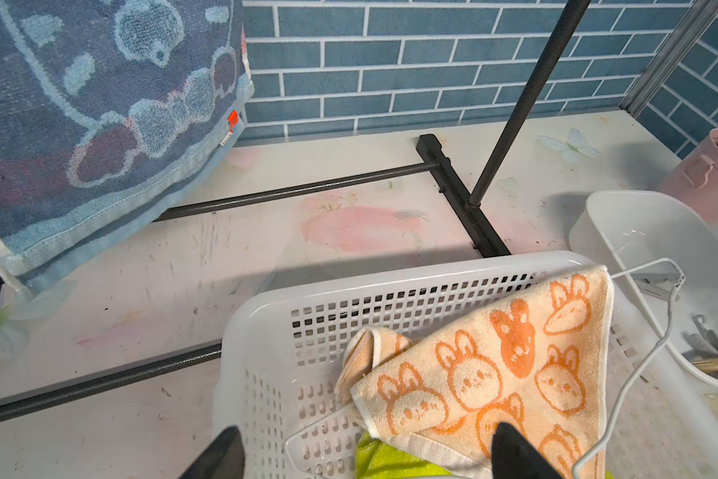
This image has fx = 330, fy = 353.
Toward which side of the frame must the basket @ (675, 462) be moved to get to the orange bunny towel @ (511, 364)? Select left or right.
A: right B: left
B
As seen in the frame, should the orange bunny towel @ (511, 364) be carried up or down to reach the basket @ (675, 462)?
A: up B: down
B
